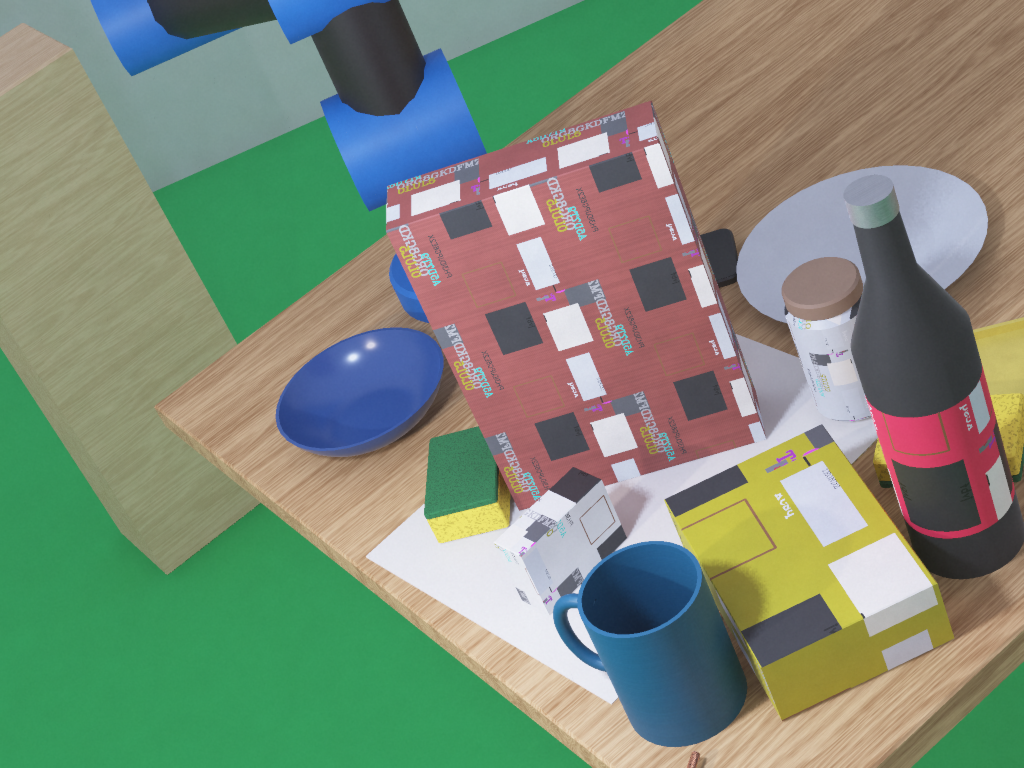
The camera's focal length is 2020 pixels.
In this picture, how far from the camera is the jar at column 827, row 333, in m?
Its depth is about 1.45 m.
In this picture, how far from the camera is the box at column 560, row 539, in m?
Its depth is about 1.45 m.
In this picture, how far from the camera is the surface at column 225, row 562, in m?
Its depth is about 3.11 m.
In this picture, how far from the camera is the surface at column 365, row 167, in m?
Its depth is about 1.68 m.
In this picture, how far from the camera is the bottle at column 929, row 400, in m?
Its depth is about 1.26 m.
In this picture, how far from the camera is the surface at column 521, row 381, in m?
Its depth is about 1.48 m.
